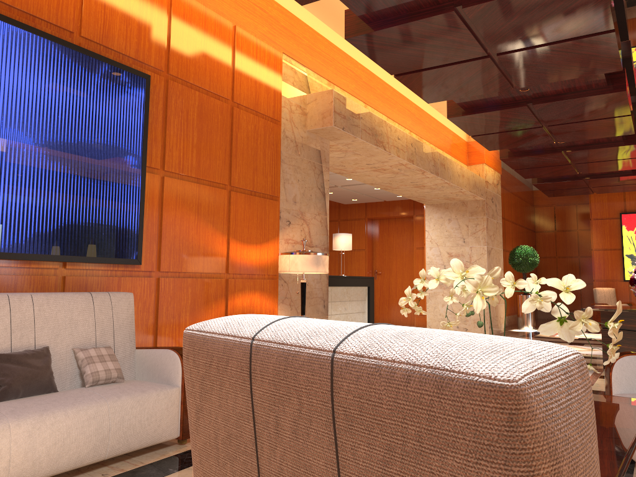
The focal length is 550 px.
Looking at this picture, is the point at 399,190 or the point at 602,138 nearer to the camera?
the point at 602,138

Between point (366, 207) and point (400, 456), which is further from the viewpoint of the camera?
point (366, 207)

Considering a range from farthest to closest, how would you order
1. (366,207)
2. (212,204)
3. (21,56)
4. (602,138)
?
(366,207) → (602,138) → (212,204) → (21,56)

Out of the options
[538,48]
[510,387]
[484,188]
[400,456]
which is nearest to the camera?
[510,387]

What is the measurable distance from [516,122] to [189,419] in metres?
7.74

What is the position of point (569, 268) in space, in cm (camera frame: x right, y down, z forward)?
(758, 155, 1660)

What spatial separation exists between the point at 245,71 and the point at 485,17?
2237 mm

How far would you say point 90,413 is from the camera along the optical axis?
287 cm

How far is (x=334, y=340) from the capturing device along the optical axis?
549mm

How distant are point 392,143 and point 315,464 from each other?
23.1ft

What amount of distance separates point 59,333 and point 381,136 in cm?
488

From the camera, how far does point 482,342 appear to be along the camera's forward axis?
0.46 metres

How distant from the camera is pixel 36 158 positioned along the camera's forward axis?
11.2 ft

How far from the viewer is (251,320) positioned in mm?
701

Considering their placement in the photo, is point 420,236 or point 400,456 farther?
point 420,236

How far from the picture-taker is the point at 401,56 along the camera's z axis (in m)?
5.54

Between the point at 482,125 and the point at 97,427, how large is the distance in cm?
659

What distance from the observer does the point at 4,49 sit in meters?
3.28

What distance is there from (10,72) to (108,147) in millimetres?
773

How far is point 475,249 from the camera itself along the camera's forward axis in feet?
36.9

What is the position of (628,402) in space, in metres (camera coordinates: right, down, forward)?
(1.40, 0.83, 2.47)

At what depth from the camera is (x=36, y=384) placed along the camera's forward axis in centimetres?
293

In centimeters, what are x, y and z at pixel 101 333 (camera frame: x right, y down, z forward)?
(-135, 73, 344)
